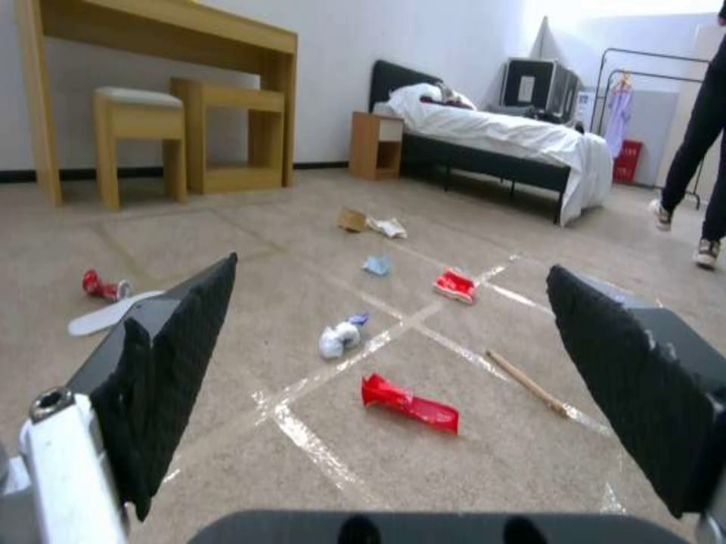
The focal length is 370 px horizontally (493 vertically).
Is the spot at (618, 54) nearer than 3 m to the camera or not? (Y/N) N
Is the spot at (357, 344) nearer than 2 m to the camera or not? (Y/N) Y
Is the spot at (372, 98) nearer than 2 m to the camera or not? (Y/N) N
Is the spot at (510, 164) nearer than 1.7 m to the camera or not? (Y/N) N
Is the spot at (685, 235) nearer than 2 m to the camera or not? (Y/N) N
Is the spot at (386, 277) nearer than 3.7 m to the camera or not? (Y/N) Y
